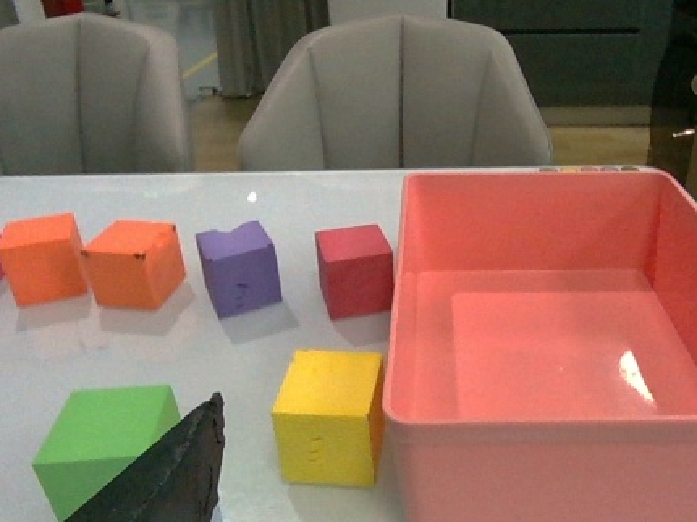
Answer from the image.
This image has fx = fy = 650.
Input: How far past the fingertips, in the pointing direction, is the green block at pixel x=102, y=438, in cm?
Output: Still 19.2 cm.
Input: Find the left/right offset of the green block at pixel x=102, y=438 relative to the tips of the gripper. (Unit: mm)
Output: 186 mm left.
